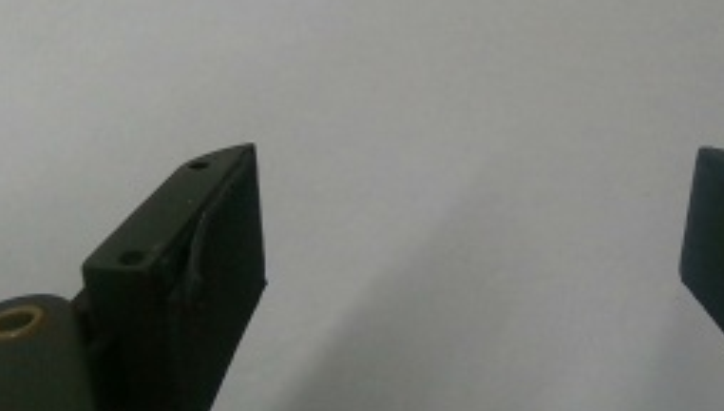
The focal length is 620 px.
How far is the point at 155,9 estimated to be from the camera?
195mm

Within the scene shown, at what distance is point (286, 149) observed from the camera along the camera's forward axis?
0.170 meters

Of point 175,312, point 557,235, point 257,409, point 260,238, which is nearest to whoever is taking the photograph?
point 175,312

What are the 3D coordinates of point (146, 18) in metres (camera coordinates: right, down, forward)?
(-0.066, -0.058, 0.193)

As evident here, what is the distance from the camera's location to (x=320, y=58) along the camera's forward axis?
0.187m

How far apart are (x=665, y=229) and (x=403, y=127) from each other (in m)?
0.076

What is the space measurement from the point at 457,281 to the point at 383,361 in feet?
0.088

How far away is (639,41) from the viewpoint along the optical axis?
0.639 feet

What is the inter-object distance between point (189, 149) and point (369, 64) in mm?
58

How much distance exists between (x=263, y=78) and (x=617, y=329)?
0.118 meters

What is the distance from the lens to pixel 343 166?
16.7cm

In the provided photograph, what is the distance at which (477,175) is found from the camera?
0.547ft

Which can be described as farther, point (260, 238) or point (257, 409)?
point (257, 409)

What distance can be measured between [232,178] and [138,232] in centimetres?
1.8

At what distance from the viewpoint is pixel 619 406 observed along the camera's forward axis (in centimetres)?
13.7

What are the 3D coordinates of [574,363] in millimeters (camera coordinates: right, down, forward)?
(49, 37, 141)

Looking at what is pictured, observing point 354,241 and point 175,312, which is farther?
point 354,241

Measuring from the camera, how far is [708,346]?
14.4 cm

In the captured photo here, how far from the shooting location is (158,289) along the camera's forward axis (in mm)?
69

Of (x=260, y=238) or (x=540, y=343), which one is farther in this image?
(x=540, y=343)

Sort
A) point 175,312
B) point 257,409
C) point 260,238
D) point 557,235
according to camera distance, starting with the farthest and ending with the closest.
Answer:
point 557,235 → point 257,409 → point 260,238 → point 175,312

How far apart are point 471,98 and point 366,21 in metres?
0.044

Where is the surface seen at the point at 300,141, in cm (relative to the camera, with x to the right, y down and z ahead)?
(-1.6, -1.8, 17.1)
